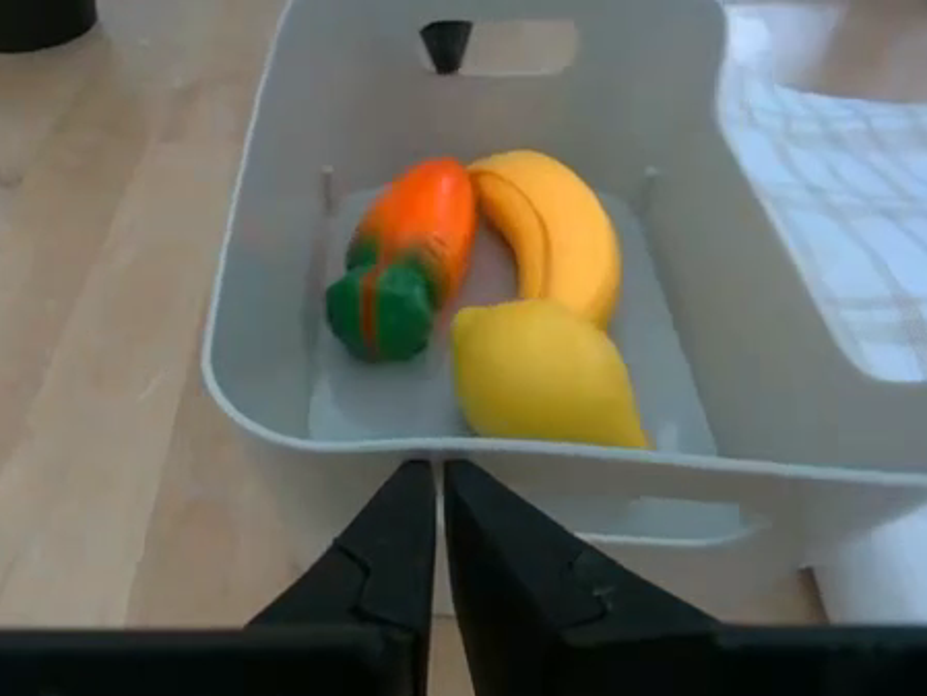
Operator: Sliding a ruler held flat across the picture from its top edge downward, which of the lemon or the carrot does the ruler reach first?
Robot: The carrot
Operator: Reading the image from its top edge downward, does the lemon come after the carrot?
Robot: Yes
